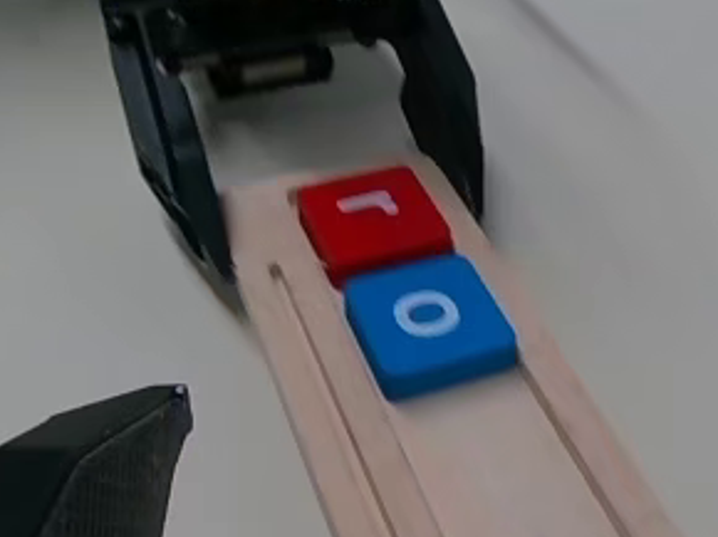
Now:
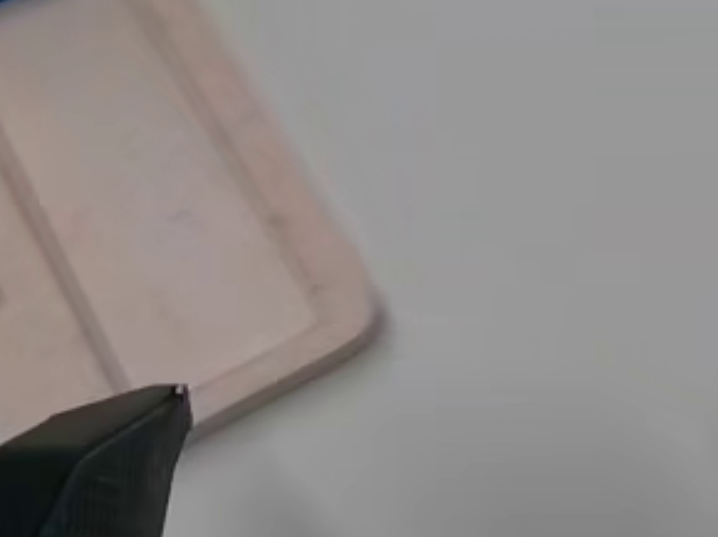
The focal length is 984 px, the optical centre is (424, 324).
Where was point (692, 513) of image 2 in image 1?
out of view
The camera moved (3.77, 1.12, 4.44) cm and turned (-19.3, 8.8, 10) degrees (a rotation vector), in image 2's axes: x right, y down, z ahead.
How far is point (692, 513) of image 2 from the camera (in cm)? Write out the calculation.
In image 1: out of view, so can't triangulate
Estimated depth ≈ 15.1 cm
